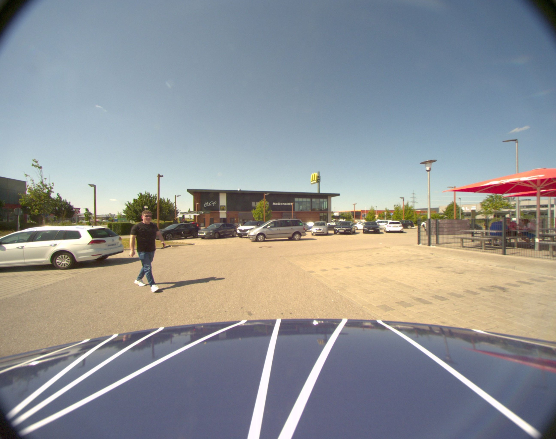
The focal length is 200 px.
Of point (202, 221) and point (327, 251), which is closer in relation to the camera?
point (327, 251)

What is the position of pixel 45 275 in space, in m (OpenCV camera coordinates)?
(-7.82, 1.81, 6.54)

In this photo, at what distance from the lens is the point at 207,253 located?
10.2 metres

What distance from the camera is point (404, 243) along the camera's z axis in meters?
12.5

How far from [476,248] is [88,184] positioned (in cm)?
3306

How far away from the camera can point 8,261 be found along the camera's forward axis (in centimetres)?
639

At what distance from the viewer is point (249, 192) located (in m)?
50.0

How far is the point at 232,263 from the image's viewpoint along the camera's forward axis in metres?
7.58

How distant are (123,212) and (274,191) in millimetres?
31536

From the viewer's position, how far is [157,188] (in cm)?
1812

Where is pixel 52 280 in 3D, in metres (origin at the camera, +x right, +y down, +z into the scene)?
(-6.93, 1.80, 5.98)

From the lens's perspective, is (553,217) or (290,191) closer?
(553,217)

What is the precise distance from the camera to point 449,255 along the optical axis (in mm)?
7267

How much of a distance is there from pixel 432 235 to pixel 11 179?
3197 inches

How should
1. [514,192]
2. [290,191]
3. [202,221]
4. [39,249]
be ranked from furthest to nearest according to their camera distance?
[290,191] → [202,221] → [514,192] → [39,249]

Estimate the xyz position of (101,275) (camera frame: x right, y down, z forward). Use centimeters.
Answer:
(-583, 176, 643)

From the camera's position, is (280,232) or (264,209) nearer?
(280,232)

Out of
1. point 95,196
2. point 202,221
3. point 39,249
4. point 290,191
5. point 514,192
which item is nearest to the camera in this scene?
point 39,249

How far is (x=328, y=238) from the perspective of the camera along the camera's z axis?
60.6ft

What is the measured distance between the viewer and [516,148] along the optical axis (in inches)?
439

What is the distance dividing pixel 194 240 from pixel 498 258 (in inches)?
722

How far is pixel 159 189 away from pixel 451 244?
2288cm

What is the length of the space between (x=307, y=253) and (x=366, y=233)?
17.1m
